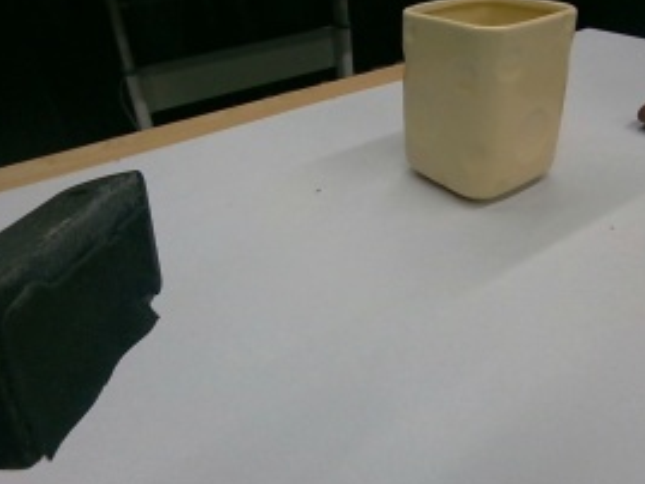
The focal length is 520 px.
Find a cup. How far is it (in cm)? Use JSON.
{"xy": [487, 39], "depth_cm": 27.1}
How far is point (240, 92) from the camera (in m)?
1.861
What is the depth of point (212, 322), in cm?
24.8
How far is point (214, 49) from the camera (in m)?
1.718
